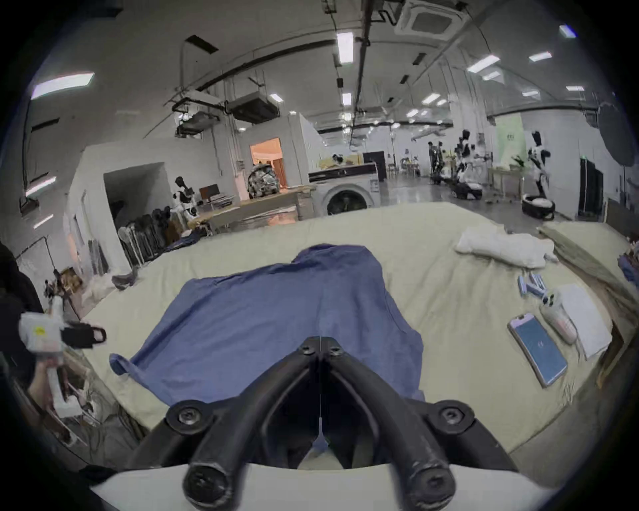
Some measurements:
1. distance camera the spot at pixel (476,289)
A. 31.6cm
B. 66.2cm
A
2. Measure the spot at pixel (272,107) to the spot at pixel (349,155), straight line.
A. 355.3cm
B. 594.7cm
A
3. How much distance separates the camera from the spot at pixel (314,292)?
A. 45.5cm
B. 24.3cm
A
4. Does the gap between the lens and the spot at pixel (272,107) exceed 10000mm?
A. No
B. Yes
A
